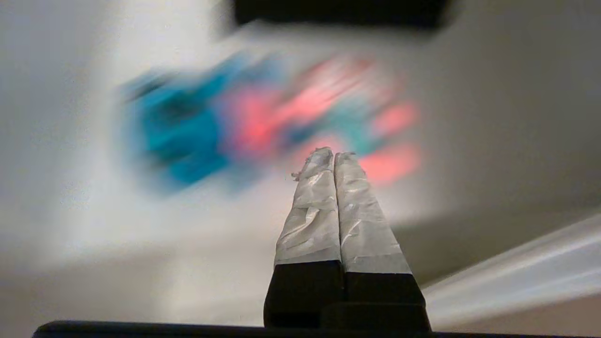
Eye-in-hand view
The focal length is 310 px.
What's the distance from my viewpoint to the spot at pixel (427, 94)? Reply in plain English. 437 mm.
How far off is the spot at pixel (502, 62) from whoever took this picture? Reply in plain English. I'd say 486 mm.
Depth reading at the spot at pixel (281, 175)? Reply in plain English. 354 mm, roughly.
Report the depth value at the spot at pixel (429, 110). Reply in plain English. That's 424 mm.
How far into the scene is the spot at pixel (296, 49), counting from the camera? Reply in plain English. The spot at pixel (296, 49) sits about 438 mm away.
What distance is there between the spot at pixel (427, 94) and the spot at pixel (281, 175)? Reply in plain English. Around 251 mm.
The spot at pixel (560, 169) is how far from the camera? Reply in plain English. The spot at pixel (560, 169) sits about 403 mm away.
